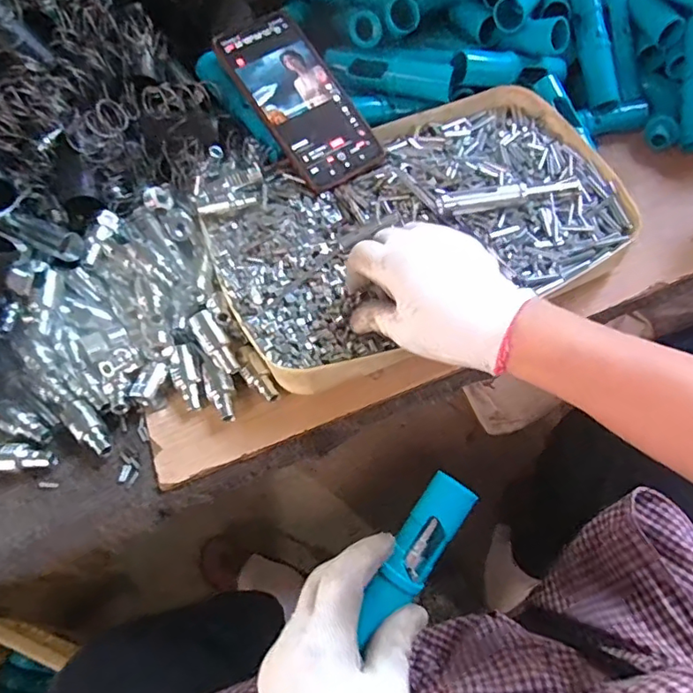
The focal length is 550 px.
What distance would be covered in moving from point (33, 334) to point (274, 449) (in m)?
0.216

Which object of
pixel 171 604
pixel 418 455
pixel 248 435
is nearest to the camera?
pixel 248 435

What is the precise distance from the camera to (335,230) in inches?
18.11

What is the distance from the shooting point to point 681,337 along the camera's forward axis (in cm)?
74.8

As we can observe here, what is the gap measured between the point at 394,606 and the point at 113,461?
9.56 inches

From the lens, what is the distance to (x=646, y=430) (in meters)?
0.322

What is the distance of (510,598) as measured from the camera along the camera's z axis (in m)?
0.779

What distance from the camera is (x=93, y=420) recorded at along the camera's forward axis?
0.444m

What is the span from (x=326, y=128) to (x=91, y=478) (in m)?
0.344

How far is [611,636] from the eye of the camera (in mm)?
444

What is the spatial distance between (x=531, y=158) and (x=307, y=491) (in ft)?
2.262

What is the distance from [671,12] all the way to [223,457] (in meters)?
0.581

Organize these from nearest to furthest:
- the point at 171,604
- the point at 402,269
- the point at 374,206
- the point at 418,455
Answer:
the point at 402,269 < the point at 374,206 < the point at 171,604 < the point at 418,455

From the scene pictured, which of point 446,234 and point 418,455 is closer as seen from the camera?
point 446,234

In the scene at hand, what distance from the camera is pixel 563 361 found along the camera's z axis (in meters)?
0.320

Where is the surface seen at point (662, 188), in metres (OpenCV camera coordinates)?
(0.310, -0.154, 0.515)

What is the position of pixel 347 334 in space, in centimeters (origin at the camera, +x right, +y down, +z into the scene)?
(0.2, -0.8, 40.5)

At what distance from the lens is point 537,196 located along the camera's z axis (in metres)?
0.463

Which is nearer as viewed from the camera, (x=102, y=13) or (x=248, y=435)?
(x=248, y=435)

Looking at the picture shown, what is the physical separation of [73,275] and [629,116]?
0.544 metres

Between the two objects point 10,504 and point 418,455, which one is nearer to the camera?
point 10,504

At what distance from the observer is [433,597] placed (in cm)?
85.8

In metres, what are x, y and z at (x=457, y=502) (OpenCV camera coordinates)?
(0.067, 0.094, 0.322)
